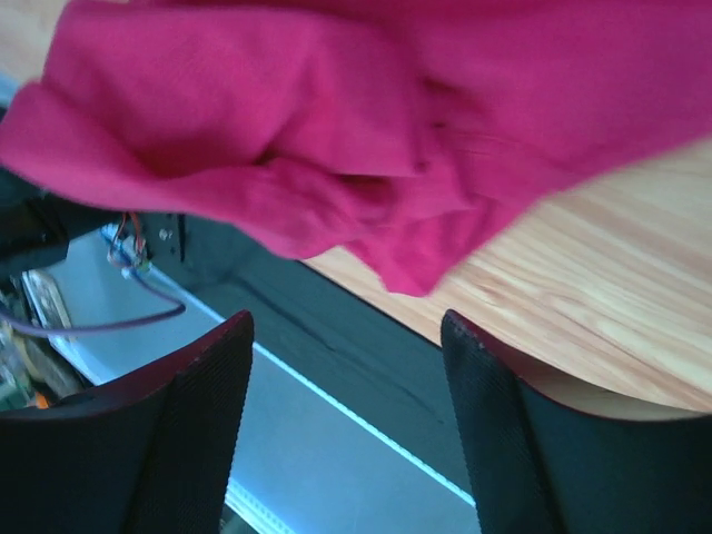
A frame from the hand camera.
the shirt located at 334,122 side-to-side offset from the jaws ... Left 0.6 centimetres.
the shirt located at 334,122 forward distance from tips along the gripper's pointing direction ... 7.0 centimetres.
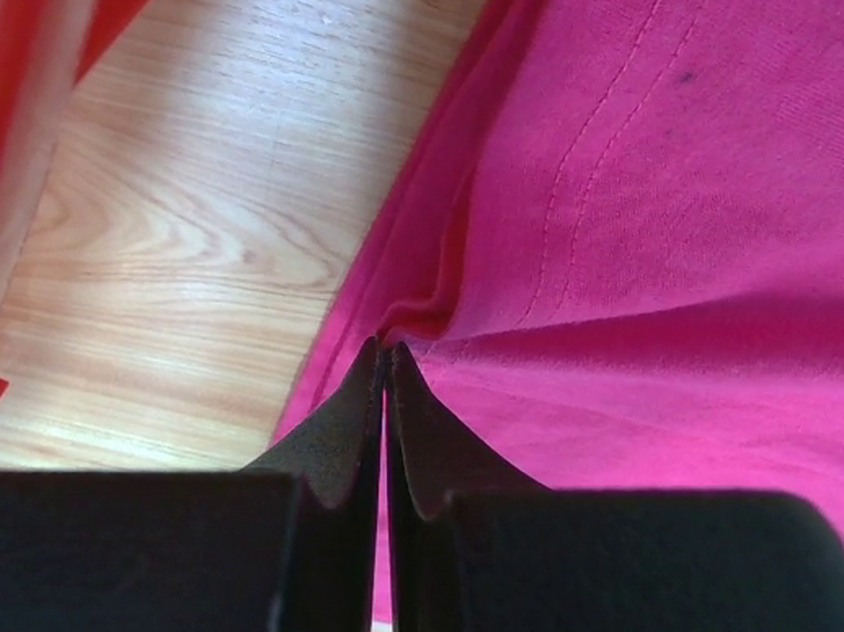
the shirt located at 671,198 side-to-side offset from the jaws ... Right 5.5 centimetres.
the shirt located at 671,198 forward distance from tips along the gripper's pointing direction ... 0.8 centimetres.
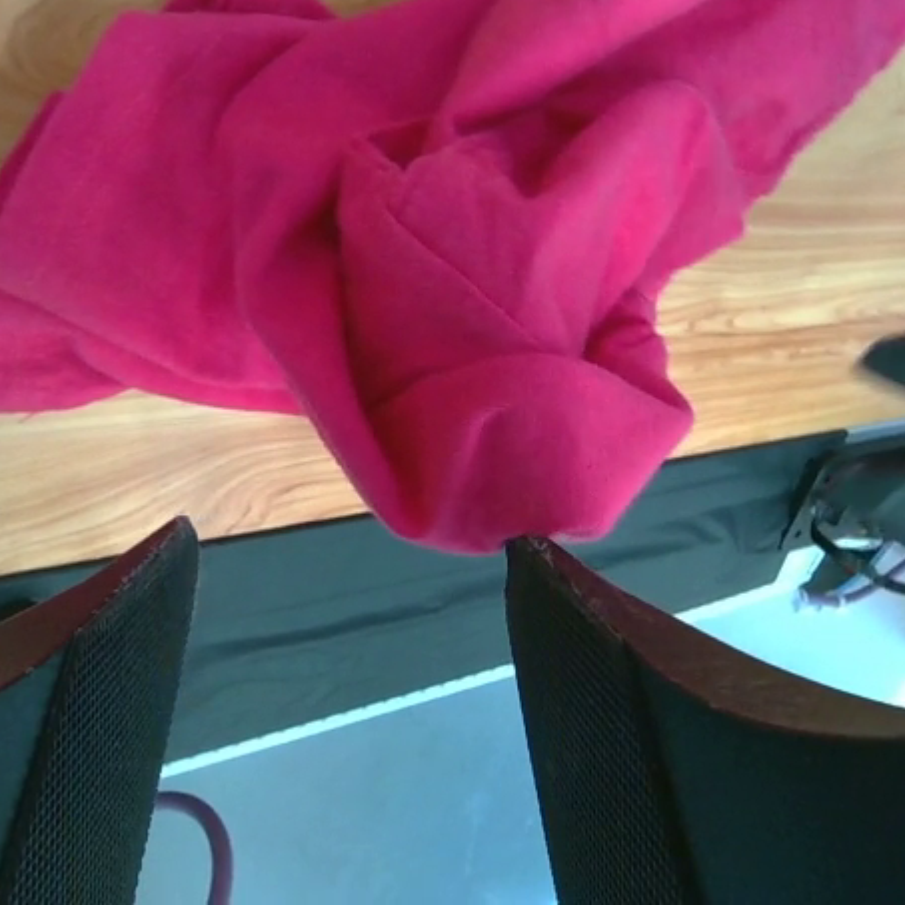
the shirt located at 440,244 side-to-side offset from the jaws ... Right 1.8 centimetres.
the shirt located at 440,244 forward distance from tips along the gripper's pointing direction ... 5.2 centimetres.
